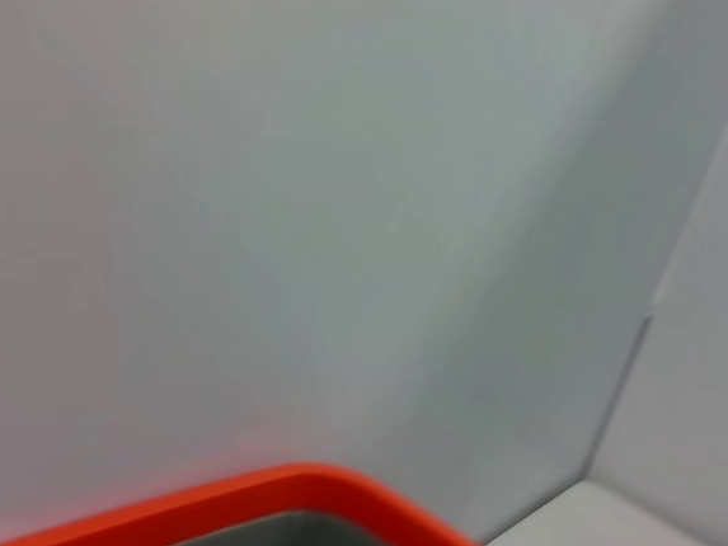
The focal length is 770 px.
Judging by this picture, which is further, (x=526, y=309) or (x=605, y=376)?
(x=605, y=376)

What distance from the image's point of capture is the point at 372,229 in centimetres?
42.8

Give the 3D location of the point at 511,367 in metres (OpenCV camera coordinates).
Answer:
(0.122, 0.079, 0.647)

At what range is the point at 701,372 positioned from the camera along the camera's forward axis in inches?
31.09

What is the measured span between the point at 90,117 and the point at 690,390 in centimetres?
69.9

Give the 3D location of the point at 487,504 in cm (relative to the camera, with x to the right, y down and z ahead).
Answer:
(11.1, 21.0, 70.7)

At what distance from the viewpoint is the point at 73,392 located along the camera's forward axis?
0.310 m

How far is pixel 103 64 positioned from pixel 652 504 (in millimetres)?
756

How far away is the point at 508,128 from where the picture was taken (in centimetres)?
50.2

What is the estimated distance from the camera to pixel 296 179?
0.364m

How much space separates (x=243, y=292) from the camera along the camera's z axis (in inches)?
14.36

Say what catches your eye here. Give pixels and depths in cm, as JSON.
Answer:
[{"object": "orange clip", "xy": [222, 504], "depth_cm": 38.9}]

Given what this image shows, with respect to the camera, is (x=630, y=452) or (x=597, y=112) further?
(x=630, y=452)

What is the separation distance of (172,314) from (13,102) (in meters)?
0.117

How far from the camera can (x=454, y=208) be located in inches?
19.26

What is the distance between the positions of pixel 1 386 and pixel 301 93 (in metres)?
0.172

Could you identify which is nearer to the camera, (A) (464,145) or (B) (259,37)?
(B) (259,37)

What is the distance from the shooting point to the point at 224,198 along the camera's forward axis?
1.095 feet
